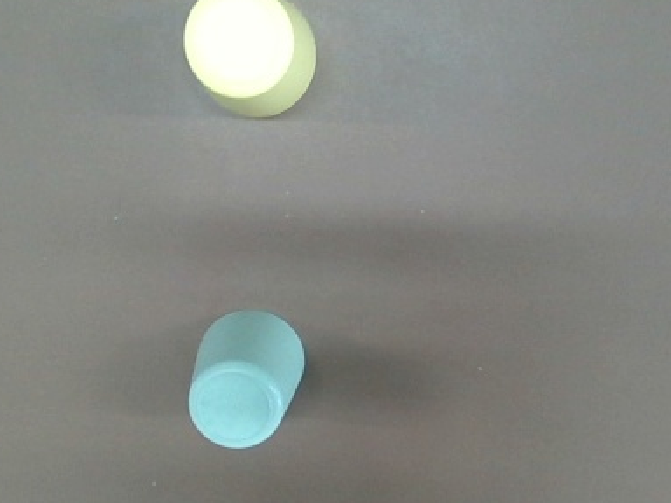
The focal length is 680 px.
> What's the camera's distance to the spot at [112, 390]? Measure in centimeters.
47.7 cm
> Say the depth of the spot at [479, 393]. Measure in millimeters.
478 mm
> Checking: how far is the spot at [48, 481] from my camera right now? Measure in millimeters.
491 mm
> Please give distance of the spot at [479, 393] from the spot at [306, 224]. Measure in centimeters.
17.2 cm
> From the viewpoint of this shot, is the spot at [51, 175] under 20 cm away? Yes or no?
no
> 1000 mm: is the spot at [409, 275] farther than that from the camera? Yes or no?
no
